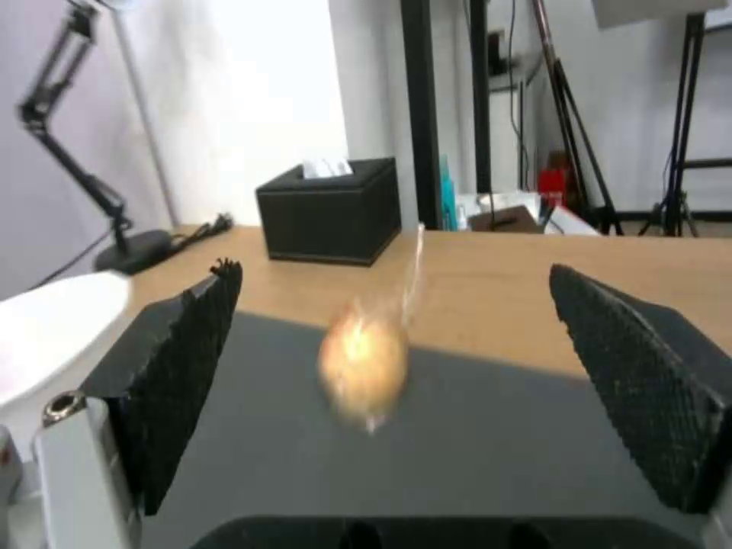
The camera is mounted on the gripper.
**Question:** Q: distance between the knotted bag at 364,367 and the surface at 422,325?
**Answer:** approx. 12.0 centimetres

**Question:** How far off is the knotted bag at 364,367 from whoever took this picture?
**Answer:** approx. 30.7 centimetres

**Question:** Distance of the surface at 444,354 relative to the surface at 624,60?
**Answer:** approx. 251.2 centimetres

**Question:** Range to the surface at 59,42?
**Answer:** approx. 63.2 centimetres

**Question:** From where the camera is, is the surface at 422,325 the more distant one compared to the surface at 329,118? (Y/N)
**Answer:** N

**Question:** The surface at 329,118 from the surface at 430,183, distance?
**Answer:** approx. 22.4 centimetres

